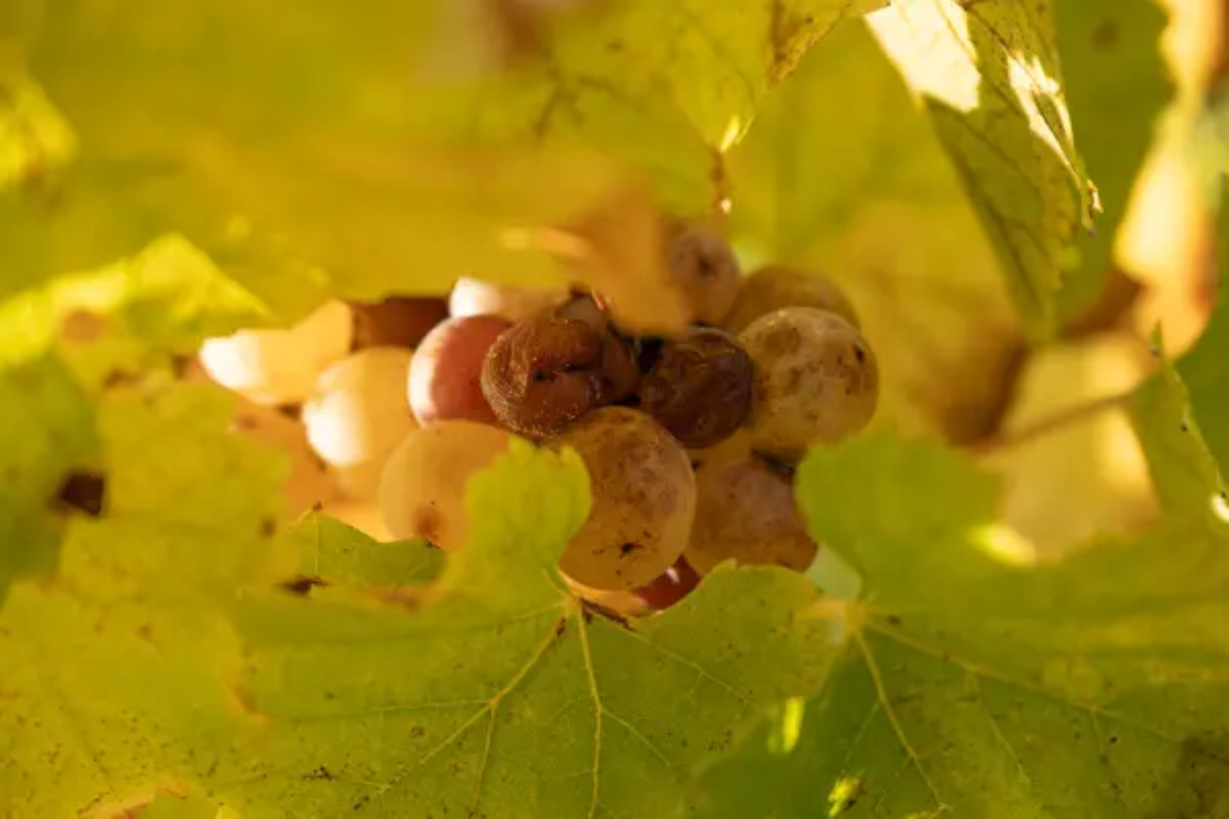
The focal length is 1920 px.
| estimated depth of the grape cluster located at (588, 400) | 7 inches. |
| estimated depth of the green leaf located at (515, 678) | 7 inches. |
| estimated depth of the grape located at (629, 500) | 7 inches. |
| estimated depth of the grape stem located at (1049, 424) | 9 inches. |
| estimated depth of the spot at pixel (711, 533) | 7 inches. |
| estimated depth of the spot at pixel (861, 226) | 10 inches. |
